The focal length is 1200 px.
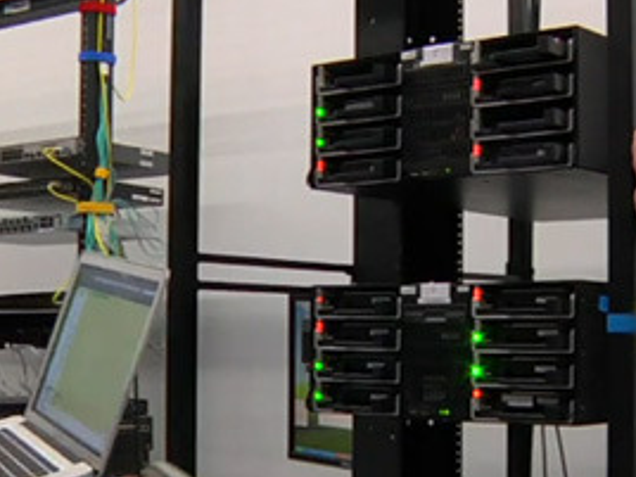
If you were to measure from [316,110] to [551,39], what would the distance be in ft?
1.50

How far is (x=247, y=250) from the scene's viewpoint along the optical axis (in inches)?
134

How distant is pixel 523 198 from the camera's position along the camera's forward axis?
2.22m

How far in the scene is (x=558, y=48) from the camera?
1.84 meters

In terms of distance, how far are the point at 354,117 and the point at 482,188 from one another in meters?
0.25

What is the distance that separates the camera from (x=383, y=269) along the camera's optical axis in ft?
7.28

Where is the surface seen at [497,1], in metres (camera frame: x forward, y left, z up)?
(3.09, -0.46, 0.60)

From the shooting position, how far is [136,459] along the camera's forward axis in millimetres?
2699

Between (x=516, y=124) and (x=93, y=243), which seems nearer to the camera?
(x=516, y=124)

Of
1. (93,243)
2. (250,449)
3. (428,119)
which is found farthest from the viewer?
(250,449)

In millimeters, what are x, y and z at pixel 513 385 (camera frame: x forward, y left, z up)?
(1863, -306, -230)

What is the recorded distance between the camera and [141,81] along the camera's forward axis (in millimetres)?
3712

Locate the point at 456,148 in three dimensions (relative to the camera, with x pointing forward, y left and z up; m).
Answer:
(1.94, -0.22, 0.14)

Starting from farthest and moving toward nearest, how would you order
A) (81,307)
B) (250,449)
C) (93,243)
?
(250,449) > (93,243) > (81,307)

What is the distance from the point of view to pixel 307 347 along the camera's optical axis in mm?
2367

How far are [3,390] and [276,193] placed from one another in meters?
1.22

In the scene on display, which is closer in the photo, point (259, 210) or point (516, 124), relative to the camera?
point (516, 124)

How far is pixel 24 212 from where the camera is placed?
3490 millimetres

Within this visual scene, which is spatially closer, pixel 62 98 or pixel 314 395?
pixel 314 395

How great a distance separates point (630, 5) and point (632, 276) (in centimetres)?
38

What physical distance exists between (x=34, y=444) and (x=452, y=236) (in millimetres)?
989

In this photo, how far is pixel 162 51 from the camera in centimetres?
367

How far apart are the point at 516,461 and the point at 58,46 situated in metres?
2.13
